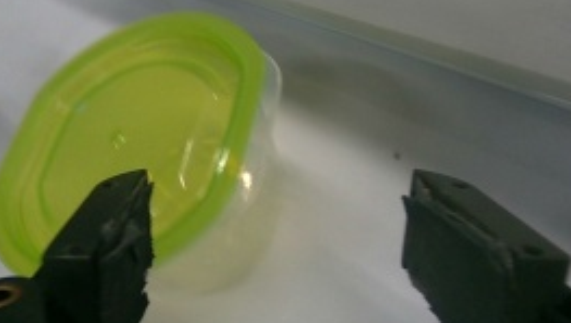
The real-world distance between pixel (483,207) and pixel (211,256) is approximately 123 mm.
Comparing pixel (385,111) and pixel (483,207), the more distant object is pixel (385,111).
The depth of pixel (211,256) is 187 mm.
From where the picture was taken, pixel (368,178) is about 180 mm away.
